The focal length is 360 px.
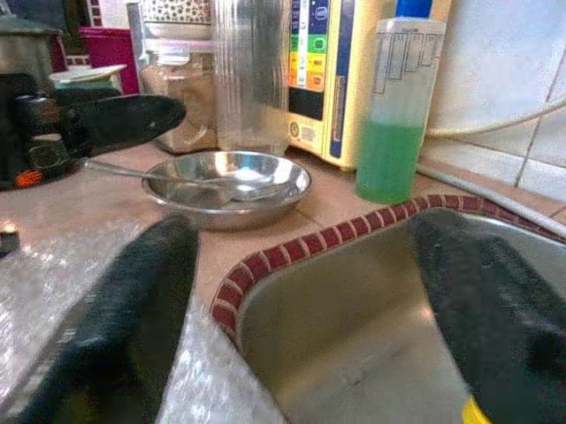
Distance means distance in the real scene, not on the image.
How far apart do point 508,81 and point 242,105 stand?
30.6 centimetres

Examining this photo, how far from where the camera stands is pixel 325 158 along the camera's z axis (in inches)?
16.30

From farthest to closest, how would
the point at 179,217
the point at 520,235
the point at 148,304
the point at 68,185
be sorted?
the point at 68,185 > the point at 520,235 > the point at 179,217 > the point at 148,304

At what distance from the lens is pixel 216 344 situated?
0.542 feet

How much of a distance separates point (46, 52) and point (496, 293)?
0.758 metres

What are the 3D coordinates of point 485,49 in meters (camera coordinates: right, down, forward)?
(0.235, -0.185, 0.409)

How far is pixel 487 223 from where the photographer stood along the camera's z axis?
14.23 inches

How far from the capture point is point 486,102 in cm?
41.9

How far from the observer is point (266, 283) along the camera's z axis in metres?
0.267

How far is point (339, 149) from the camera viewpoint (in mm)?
393

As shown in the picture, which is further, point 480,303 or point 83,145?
point 83,145

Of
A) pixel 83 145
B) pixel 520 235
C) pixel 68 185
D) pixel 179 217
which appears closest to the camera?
pixel 179 217

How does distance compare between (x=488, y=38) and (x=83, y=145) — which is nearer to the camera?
(x=83, y=145)

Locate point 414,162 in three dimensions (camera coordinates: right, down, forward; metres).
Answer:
(0.130, -0.045, 0.349)

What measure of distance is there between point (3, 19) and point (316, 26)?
1.700 ft

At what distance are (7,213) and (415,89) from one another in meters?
0.388

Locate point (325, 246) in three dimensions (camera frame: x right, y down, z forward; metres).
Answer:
(0.036, 0.032, 0.302)

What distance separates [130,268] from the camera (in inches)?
2.67

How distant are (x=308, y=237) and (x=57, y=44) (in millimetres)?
619

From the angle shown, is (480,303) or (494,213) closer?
(480,303)

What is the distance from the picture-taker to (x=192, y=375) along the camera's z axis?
147 mm

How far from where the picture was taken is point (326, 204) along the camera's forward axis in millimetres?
358

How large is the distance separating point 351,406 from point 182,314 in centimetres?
30.2
